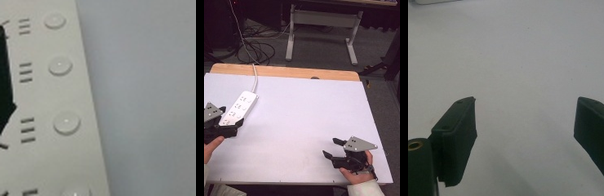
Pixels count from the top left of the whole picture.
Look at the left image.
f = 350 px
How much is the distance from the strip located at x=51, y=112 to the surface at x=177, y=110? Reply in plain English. I get 87 millimetres.
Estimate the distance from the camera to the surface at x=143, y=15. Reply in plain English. 294 millimetres, roughly.
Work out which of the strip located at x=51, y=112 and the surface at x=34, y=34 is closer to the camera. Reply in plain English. The strip located at x=51, y=112 is the nearer one.
